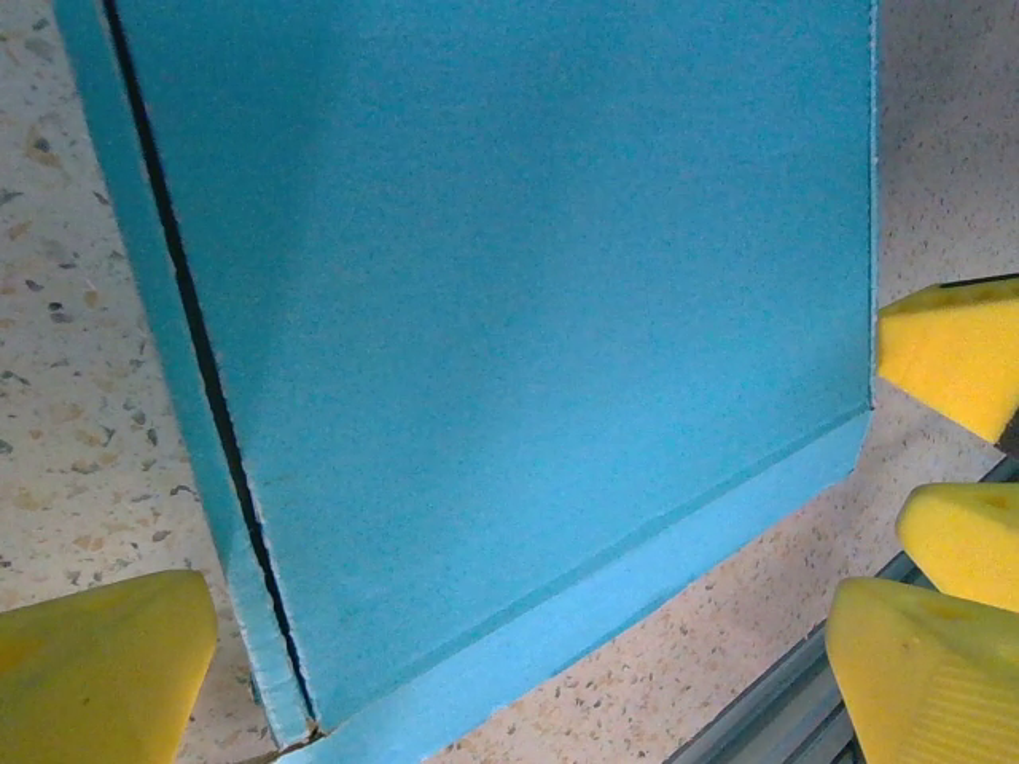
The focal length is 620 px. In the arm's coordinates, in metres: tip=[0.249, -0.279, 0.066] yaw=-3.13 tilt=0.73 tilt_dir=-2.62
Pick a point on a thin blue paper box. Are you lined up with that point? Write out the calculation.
Thin blue paper box: pixel (507, 277)
Where the gripper would land, going straight down: (436, 554)
Error right in the image ≈ 0.018 m
Error up in the image ≈ 0.050 m
Image right, in the arm's axes = (cos(yaw), sin(yaw)) = (cos(-3.13), sin(-3.13)) = (-1.000, -0.012)
Image up, in the arm's axes = (-sin(yaw), cos(yaw)) = (0.012, -1.000)
Move = error right × image right + error up × image up = 0.018 × (-1.000, -0.012) + 0.050 × (0.012, -1.000) = (-0.017, -0.050) m
Target = tip + move = (0.249, -0.279) + (-0.017, -0.050) = (0.232, -0.329) m
Length of the move = √((-0.017)² + (-0.050)²) = 0.053 m
Lined up (within 0.02 m)? 0.053 ≥ 0.02, so no
